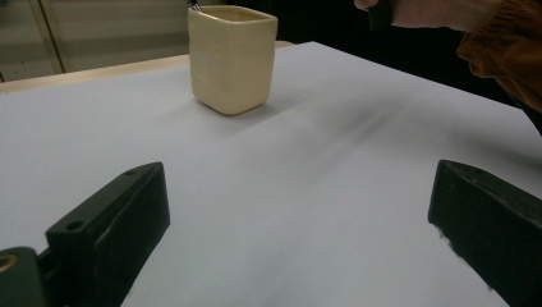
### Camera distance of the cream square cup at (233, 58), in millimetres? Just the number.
296

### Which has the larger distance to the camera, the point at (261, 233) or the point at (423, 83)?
point at (423, 83)

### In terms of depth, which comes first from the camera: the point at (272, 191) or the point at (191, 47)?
point at (272, 191)

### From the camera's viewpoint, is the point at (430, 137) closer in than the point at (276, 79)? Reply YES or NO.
YES.

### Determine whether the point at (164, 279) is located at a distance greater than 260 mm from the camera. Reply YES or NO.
NO.

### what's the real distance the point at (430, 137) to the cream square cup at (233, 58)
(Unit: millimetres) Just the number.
269

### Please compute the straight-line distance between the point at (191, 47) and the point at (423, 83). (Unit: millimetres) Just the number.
441

